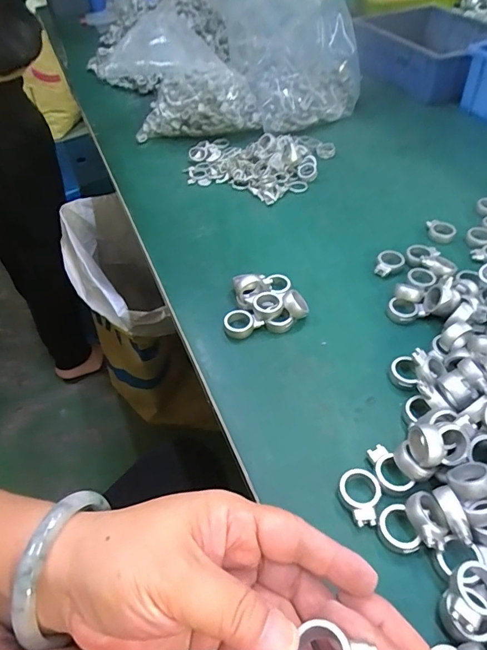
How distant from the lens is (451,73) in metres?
0.655

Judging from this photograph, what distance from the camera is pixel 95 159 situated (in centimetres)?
109.3

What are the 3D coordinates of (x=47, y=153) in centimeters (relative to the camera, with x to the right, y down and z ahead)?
(-39.4, -34.4, 87.7)

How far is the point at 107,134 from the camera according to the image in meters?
0.670

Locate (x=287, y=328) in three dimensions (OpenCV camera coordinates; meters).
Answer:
(0.039, 0.003, 0.382)

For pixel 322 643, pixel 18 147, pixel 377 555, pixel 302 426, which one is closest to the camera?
pixel 322 643

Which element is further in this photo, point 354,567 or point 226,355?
point 226,355

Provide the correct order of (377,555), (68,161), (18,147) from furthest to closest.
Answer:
(68,161)
(18,147)
(377,555)

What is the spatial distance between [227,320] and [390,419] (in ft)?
0.509

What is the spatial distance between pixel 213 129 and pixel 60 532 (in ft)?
1.863

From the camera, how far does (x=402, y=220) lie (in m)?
0.488

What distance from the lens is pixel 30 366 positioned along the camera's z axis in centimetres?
128.1

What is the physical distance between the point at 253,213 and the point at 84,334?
3.602 ft

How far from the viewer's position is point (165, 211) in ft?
1.701

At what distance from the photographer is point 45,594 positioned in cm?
18.8

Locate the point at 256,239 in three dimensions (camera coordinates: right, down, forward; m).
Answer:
(0.014, -0.092, 0.469)

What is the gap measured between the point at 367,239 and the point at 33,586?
0.415m

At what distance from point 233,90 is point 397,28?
0.426m

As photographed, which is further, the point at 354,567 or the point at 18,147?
the point at 18,147

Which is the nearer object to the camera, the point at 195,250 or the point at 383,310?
the point at 383,310

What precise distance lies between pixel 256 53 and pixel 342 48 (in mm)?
155

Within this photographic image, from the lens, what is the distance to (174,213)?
51.3 centimetres

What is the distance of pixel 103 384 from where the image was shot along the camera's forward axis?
121.3cm
